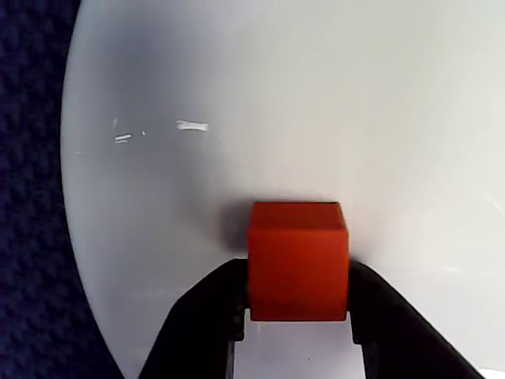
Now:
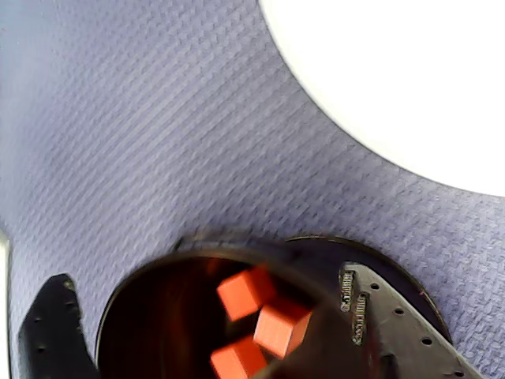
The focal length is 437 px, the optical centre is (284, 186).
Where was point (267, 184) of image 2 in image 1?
out of view
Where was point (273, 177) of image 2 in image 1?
out of view
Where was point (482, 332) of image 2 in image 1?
out of view
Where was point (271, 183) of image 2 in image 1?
out of view
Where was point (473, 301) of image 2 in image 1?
out of view
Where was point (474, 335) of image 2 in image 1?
out of view
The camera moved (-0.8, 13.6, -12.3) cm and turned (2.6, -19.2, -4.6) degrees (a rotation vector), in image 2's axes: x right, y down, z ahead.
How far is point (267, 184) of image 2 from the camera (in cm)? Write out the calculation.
Match in image 1: out of view, so can't triangulate
Estimated depth: about 25.2 cm
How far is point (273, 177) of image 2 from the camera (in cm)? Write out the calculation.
Match in image 1: out of view, so can't triangulate
Estimated depth: about 25.0 cm
